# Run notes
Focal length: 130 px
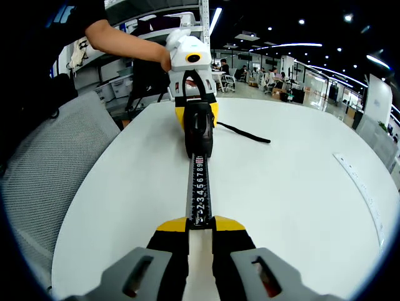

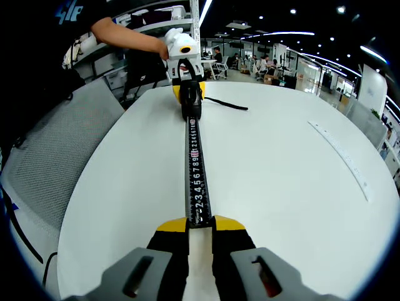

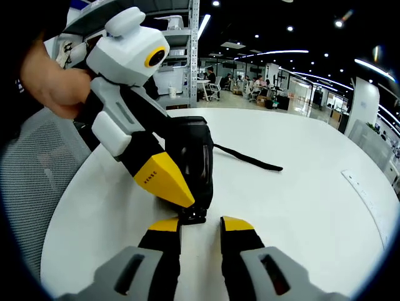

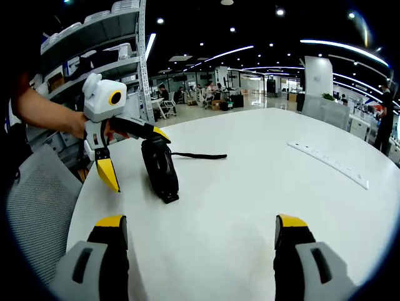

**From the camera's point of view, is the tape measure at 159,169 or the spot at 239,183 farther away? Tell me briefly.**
The spot at 239,183, by depth.

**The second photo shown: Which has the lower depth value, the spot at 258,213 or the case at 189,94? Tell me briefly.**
Should be the spot at 258,213.

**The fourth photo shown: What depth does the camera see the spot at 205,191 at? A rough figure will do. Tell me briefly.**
It's 22 cm away.

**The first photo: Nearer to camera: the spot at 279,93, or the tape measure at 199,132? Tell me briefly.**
The closer one is the tape measure at 199,132.

